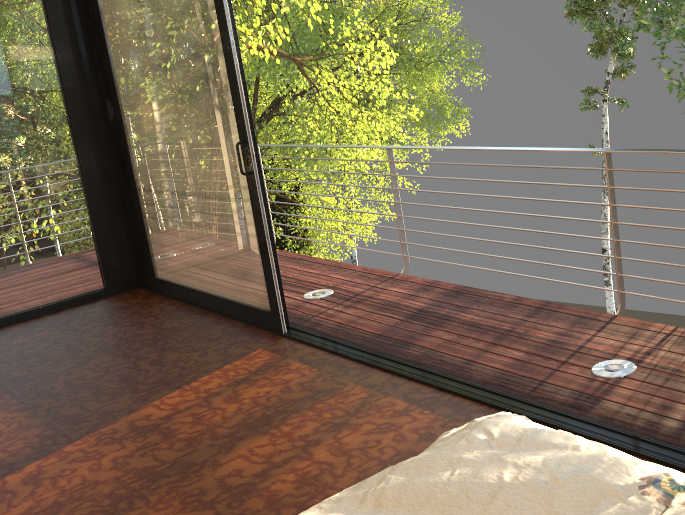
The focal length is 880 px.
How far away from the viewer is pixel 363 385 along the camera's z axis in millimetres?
3713

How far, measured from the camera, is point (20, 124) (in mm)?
5610

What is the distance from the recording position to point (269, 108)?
17254 millimetres

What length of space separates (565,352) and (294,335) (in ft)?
4.75

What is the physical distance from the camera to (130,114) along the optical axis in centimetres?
549

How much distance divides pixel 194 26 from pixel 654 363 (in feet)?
9.04

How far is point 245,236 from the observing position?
15.2ft

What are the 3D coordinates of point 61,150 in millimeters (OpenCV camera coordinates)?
(-1728, -670, 5756)

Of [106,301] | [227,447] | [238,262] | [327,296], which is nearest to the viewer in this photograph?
[227,447]

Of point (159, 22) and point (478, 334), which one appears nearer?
point (478, 334)

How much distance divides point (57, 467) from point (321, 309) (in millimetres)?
1745

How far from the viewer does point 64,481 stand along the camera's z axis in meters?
3.35

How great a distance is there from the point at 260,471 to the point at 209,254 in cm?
213

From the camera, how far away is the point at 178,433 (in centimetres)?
358

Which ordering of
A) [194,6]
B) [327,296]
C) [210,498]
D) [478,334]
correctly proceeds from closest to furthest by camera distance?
[210,498] < [478,334] < [194,6] < [327,296]

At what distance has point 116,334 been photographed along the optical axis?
5.11m

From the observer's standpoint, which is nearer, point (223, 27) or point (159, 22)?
point (223, 27)

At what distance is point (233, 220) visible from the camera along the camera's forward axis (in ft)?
15.4

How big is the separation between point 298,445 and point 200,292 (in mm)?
2179

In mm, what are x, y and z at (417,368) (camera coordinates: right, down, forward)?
(321, 470, 3764)

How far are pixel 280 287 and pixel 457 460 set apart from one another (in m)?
3.02

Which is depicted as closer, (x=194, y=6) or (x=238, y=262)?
(x=194, y=6)

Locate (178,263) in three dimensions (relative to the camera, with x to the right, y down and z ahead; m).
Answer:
(-0.97, 0.03, 5.47)
